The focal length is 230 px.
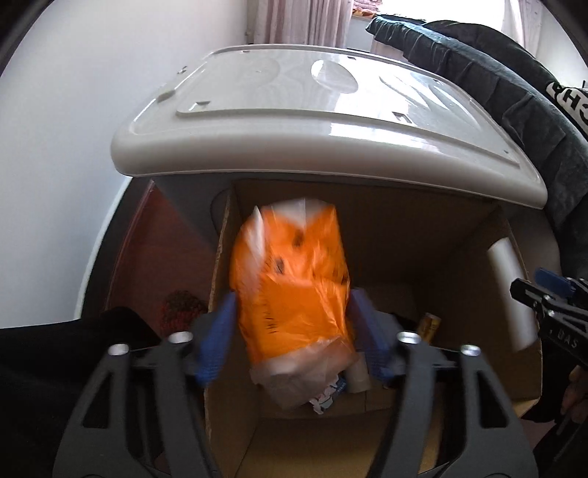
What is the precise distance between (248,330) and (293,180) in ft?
0.468

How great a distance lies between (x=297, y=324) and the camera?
3.77 inches

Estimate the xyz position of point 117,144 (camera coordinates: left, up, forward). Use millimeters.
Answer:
(176, 93, 156)

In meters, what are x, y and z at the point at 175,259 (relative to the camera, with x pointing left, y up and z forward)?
(0.286, -0.047, 0.482)

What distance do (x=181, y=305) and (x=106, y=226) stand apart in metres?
0.285

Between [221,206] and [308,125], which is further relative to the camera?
[221,206]

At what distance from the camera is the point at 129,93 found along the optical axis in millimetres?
394

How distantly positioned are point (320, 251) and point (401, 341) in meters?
0.061

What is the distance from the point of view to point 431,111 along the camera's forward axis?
0.793 ft

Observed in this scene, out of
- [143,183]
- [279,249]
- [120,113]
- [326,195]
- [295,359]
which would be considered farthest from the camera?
[143,183]

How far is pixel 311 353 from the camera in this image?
9.0cm

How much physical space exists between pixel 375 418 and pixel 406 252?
1.002 ft

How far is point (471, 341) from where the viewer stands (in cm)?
25.5

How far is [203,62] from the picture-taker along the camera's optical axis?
29.9cm

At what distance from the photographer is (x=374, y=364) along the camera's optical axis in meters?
0.071

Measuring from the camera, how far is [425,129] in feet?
0.647

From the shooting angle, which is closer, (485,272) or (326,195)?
(326,195)

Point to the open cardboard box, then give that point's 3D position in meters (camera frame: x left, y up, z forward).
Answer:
(423, 239), at (-0.186, 0.000, 0.294)
